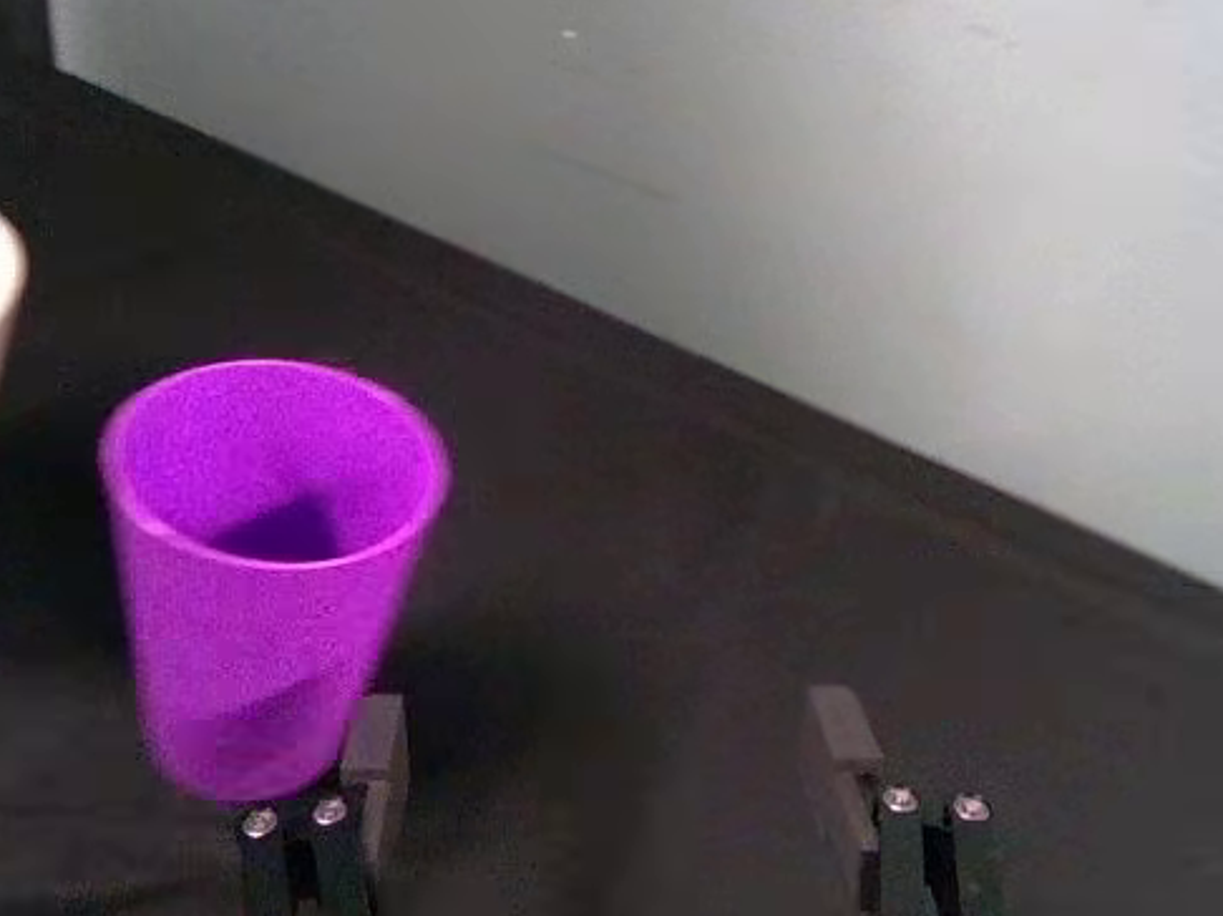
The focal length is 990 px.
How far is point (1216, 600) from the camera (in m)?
0.37
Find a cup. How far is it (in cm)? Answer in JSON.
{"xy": [278, 489], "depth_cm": 23.3}
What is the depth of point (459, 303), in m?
0.43
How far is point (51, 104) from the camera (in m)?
0.51
